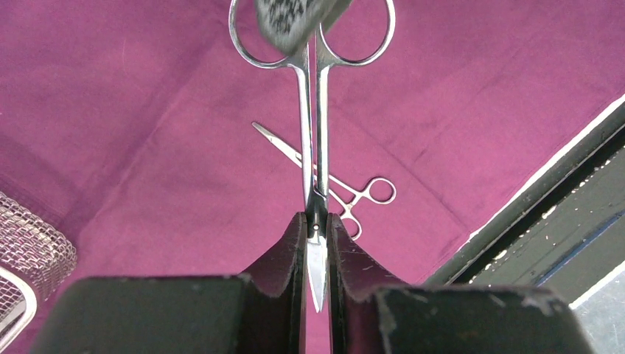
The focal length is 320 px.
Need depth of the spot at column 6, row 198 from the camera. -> 252 mm.
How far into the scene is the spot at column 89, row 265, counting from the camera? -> Approximately 282 mm.
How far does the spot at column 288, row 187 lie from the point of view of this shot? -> I'd say 279 mm.
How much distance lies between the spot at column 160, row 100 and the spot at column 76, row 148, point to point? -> Around 78 mm.
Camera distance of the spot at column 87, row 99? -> That's 238 mm.
